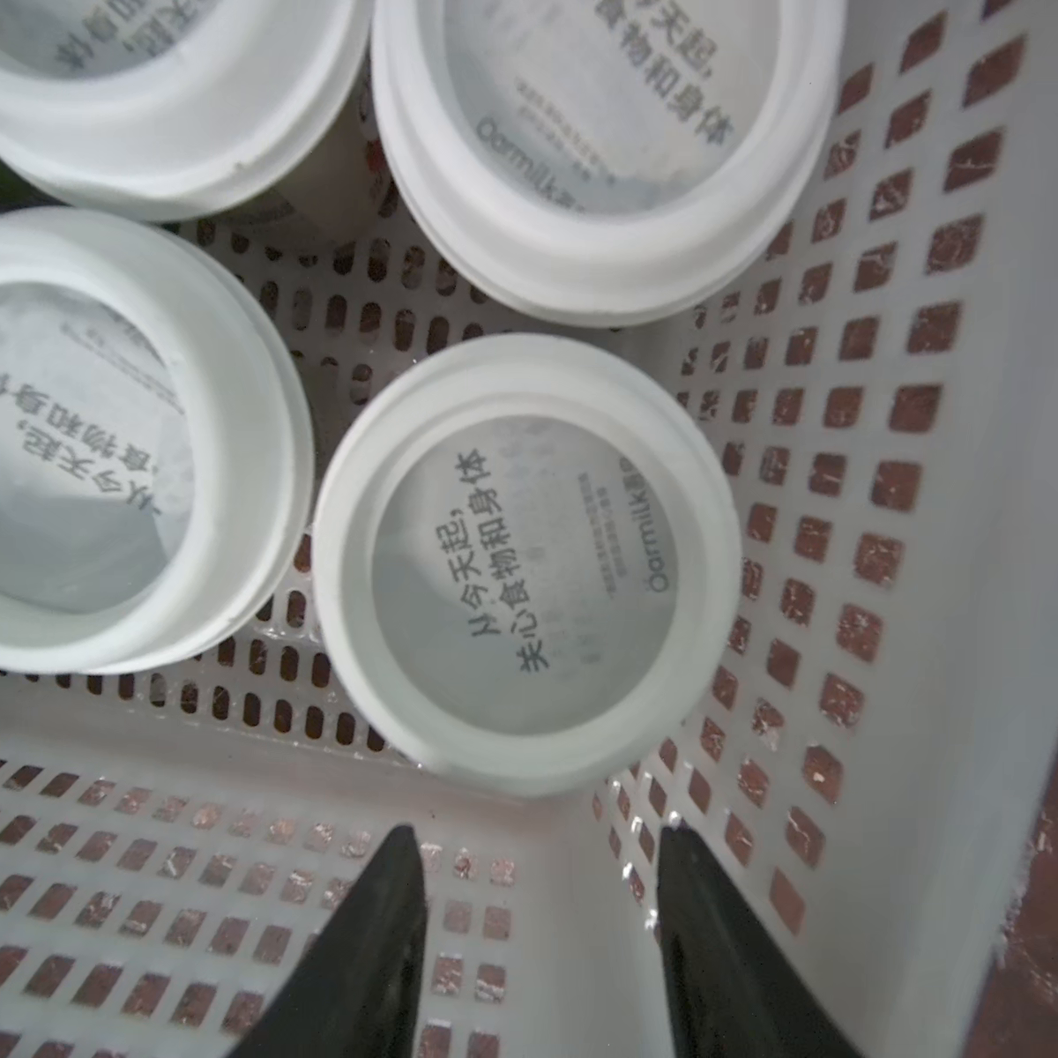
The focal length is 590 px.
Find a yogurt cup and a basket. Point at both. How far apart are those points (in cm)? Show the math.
Yogurt cup: pixel (525, 556), depth ≈ 10.2 cm
Basket: pixel (13, 865), depth ≈ 14.5 cm
Offset across the image ≈ 14.6 cm
Depth offset = 14.5 - 10.2 = 4.3 cm
Total distance = √(offset across the image² + depth offset²) = √(14.6² + 4.3²) = 15.2 cm
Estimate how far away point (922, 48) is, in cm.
8.9
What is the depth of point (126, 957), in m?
0.13
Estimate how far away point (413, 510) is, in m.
0.10
